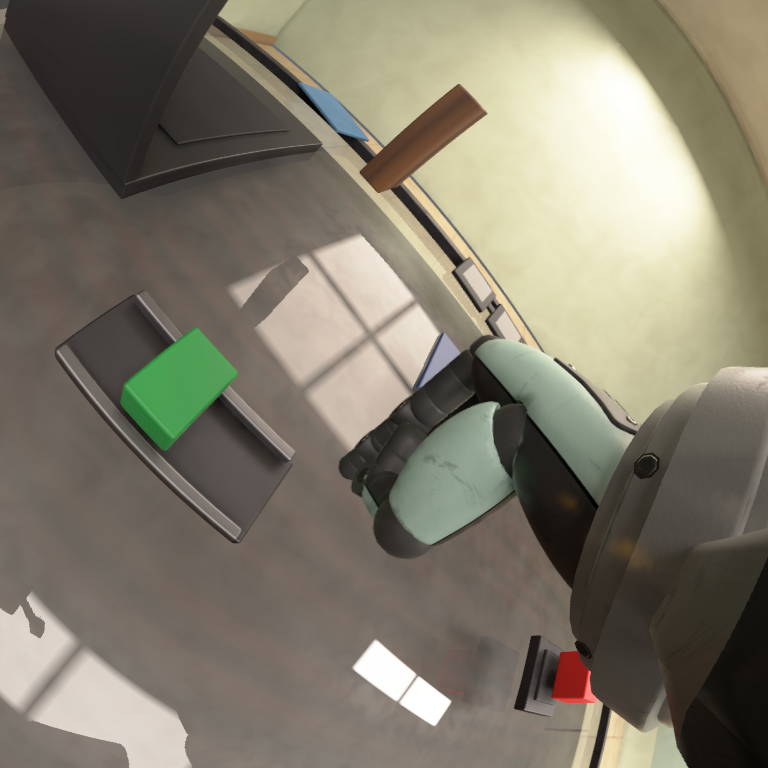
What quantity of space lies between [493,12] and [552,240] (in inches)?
92.13

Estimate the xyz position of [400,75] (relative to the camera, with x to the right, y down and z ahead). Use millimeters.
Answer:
(157, -2929, 2533)

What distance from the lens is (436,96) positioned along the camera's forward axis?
2578 mm

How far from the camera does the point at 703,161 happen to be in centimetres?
190.4

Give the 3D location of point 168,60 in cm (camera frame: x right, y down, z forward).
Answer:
(-13.0, -19.5, 12.5)

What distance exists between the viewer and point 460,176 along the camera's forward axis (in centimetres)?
301.1

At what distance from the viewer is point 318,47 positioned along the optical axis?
250.5 centimetres

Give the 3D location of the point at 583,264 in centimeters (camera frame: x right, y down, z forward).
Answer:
(198.1, -118.7, 306.1)

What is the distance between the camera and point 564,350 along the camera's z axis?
12.115ft

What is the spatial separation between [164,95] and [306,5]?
4.32 m

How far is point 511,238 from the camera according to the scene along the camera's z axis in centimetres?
320.7

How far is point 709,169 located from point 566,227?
66.45 inches

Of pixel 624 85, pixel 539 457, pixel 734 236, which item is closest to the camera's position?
pixel 539 457

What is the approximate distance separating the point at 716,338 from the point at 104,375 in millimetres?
4690

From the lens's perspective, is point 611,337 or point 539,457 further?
point 611,337

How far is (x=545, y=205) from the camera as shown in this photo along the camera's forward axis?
287.7cm

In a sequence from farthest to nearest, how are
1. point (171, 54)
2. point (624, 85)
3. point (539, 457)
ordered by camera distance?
point (624, 85) > point (171, 54) > point (539, 457)

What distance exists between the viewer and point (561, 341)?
3646mm

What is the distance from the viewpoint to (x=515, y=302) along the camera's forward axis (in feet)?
11.81

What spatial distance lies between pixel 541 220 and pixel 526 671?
3560mm

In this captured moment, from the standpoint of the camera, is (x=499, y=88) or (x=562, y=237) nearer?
(x=499, y=88)

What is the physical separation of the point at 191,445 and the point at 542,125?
3591mm

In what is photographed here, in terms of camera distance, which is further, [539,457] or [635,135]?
[635,135]
